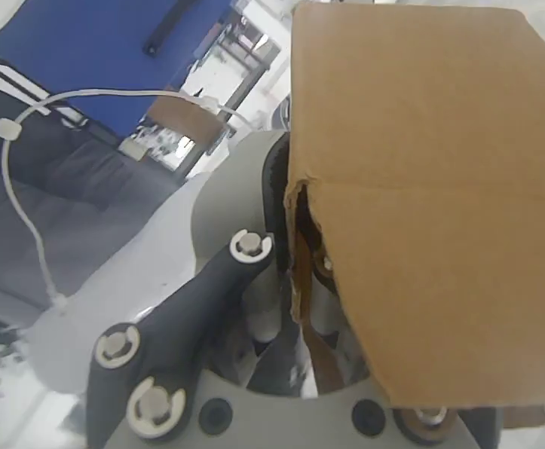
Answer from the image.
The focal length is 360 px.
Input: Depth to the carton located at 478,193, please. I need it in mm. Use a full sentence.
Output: The camera is separated from the carton located at 478,193 by 81 mm.
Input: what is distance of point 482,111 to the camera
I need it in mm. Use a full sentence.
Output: Along the camera's viewing axis, point 482,111 is 91 mm out.
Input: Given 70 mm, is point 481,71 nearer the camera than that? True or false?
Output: False
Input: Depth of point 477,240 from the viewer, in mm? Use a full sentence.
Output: Relative to the camera, point 477,240 sits at a depth of 76 mm.
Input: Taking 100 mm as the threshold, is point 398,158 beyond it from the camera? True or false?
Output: False
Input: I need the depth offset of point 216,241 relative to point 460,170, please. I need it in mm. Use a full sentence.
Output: The extra depth of point 216,241 over point 460,170 is 22 mm.
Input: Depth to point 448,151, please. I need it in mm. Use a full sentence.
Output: Point 448,151 has a depth from the camera of 86 mm.
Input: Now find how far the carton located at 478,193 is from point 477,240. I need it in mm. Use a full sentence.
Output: Measured point to point, point 477,240 and the carton located at 478,193 are 12 mm apart.
